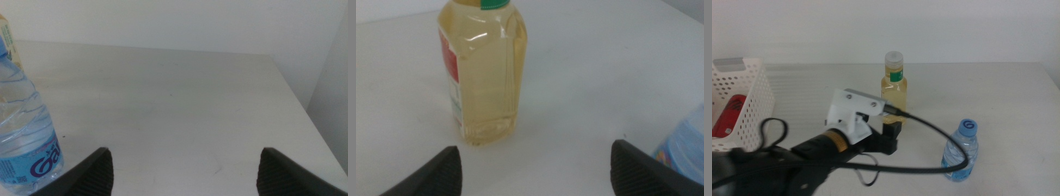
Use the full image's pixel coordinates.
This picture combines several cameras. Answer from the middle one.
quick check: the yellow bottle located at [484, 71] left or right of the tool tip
Left, that's it.
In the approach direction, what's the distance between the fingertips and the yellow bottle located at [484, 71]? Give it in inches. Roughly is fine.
3 inches from the fingertips.
